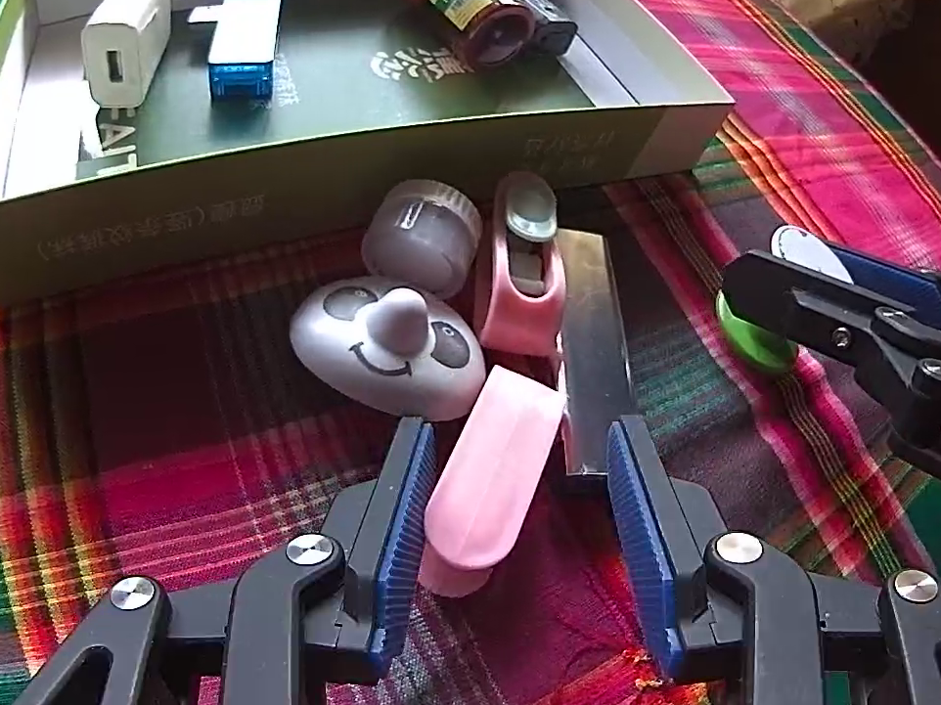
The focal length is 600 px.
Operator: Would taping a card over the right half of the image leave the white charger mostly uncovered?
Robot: Yes.
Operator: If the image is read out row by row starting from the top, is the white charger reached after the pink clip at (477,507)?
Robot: No.
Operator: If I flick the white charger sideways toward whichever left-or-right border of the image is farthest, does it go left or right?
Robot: Right.
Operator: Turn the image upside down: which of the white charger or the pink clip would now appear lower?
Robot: The white charger.
